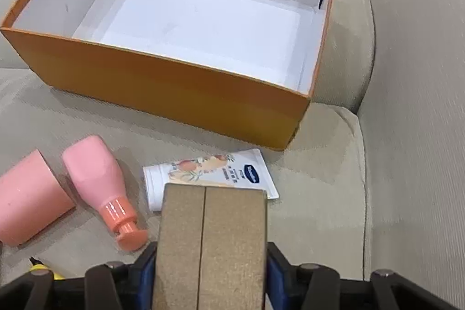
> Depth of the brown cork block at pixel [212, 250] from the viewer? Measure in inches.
The depth is 4.6 inches.
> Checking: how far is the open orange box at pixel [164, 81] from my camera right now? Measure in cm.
Depth: 27.8 centimetres.
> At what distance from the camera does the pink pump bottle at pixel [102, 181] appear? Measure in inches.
That's 10.4 inches.
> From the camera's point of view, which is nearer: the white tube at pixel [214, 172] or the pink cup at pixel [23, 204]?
The pink cup sits closer.
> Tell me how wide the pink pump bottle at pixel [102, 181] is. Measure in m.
That'd be about 0.034 metres.
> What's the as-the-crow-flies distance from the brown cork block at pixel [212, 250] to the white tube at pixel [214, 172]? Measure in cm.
That's roughly 18.0 centimetres.
